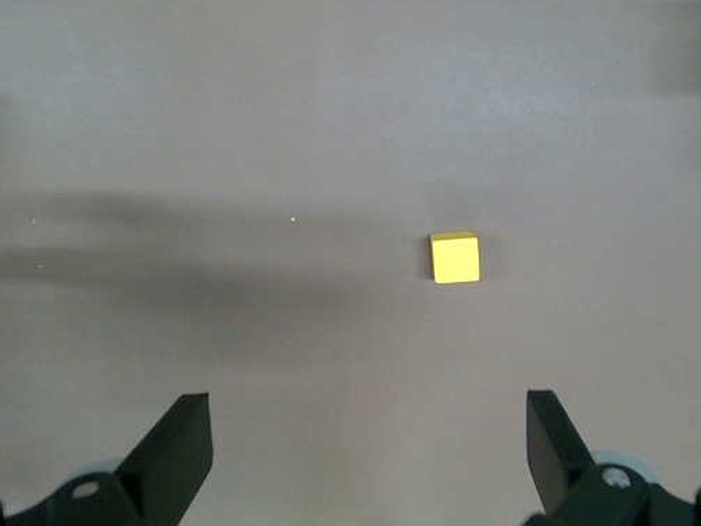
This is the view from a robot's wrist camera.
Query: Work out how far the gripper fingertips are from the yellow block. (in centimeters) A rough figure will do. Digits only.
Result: 44
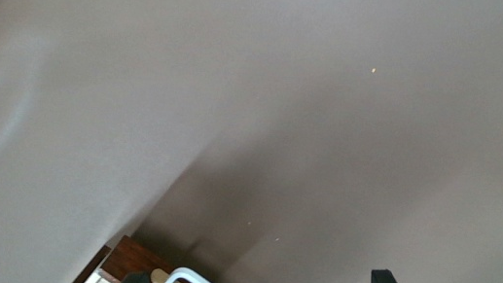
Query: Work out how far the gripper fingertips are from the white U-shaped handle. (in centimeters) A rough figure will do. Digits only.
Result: 36
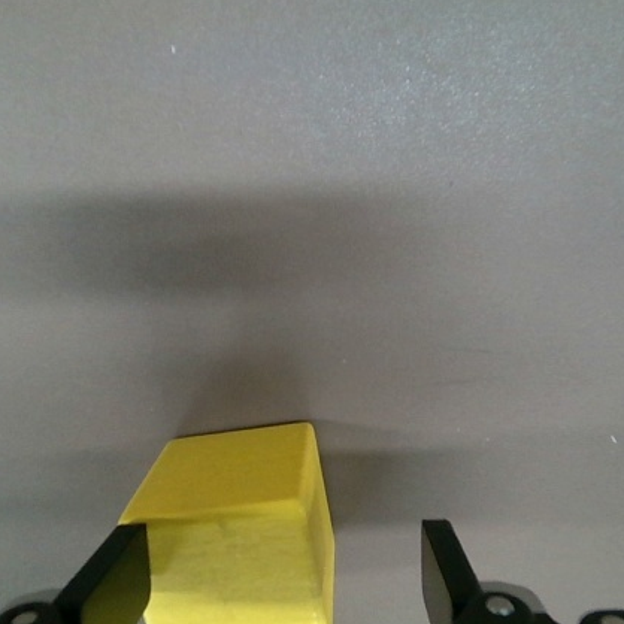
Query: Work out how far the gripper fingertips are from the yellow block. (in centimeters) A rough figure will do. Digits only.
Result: 3
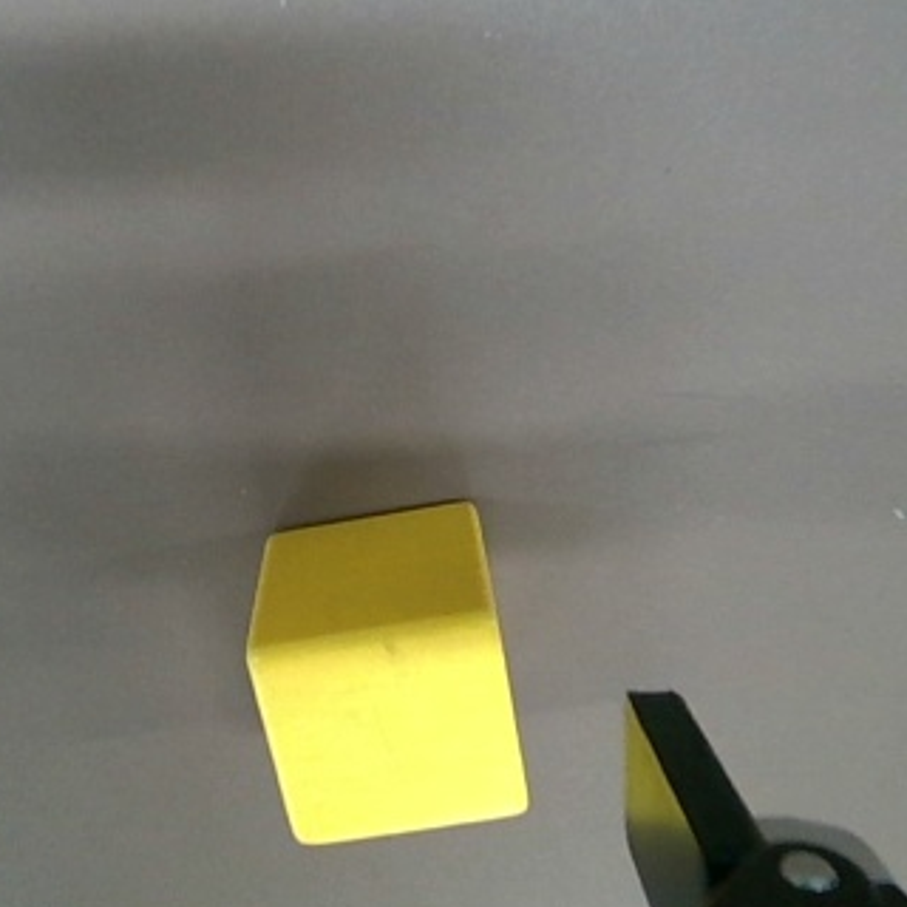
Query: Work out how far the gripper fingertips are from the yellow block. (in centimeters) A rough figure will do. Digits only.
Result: 5
